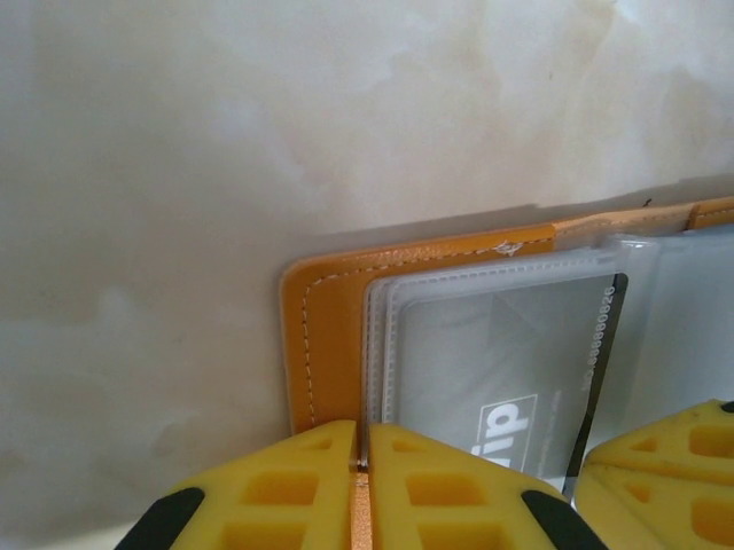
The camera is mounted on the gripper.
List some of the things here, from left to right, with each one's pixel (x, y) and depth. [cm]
orange leather wallet: [322, 297]; 7.9 cm
grey plastic card: [494, 361]; 9.8 cm

